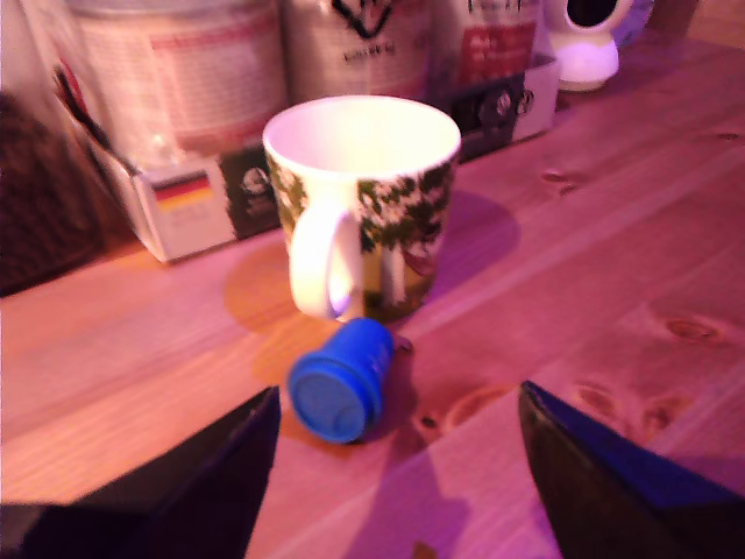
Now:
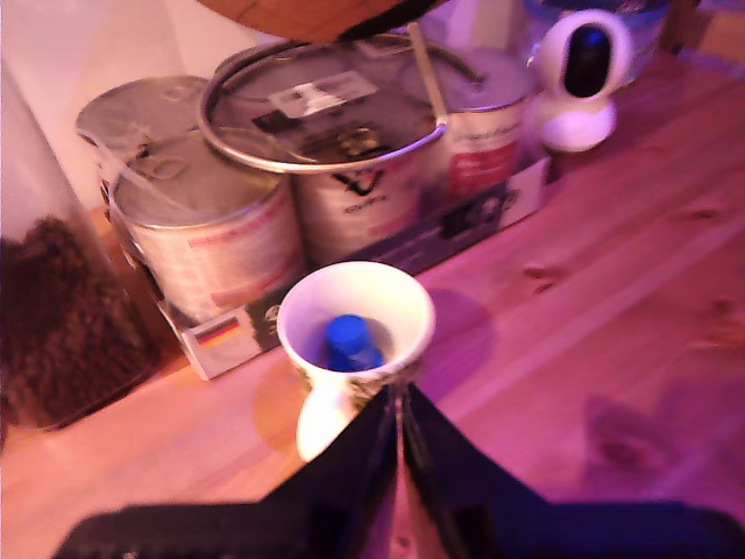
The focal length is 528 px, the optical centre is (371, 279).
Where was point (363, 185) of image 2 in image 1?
[367, 24]
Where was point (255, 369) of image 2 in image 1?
[227, 256]
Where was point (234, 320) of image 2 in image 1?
[203, 176]
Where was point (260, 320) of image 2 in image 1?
[235, 186]
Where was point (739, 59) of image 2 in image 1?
[726, 42]
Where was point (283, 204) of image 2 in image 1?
[270, 27]
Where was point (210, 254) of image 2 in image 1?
[176, 64]
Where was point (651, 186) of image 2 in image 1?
[666, 115]
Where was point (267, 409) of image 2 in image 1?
[241, 292]
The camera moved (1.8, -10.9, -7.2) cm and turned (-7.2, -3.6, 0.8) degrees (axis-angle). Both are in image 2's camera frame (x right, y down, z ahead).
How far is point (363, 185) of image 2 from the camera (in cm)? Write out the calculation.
Same point in image 1: (367, 24)
Lens distortion: small
With the camera's turn undone = (367, 24) rotated by (7.2, 3.6, -0.8) degrees = (397, -64)
Parallax in y = -64 - 185 = -249 px
Pixels from centre = -64 - 279 = -343 px
Depth = (focal length * move down - pixels from centre * move ahead) / parallax = (528 * (-10.9) - (-343) * (-7.2)) / (-249) = (-5755.2 - 2469.6) / (-249) = -8224.8 / (-249) = 33.0 cm
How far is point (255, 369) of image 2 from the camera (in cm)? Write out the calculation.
Same point in image 1: (227, 256)
Lens distortion: small
With the camera's turn undone = (227, 256) rotated by (7.2, 3.6, -0.8) degrees = (260, 191)
Parallax in y = 191 - 369 = -178 px
Pixels from centre = 191 - 279 = -88 px
Depth = (focal length * move down - pixels from centre * move ahead) / parallax = (528 * (-10.9) - (-88) * (-7.2)) / (-178) = (-5755.2 - 633.6) / (-178) = -6388.8 / (-178) = 35.9 cm
